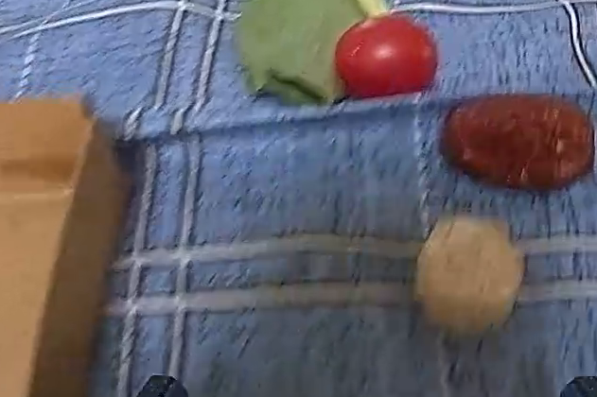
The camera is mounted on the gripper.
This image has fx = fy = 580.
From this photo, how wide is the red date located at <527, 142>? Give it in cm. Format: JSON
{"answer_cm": 2.7}
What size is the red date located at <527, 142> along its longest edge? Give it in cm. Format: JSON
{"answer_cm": 4.5}
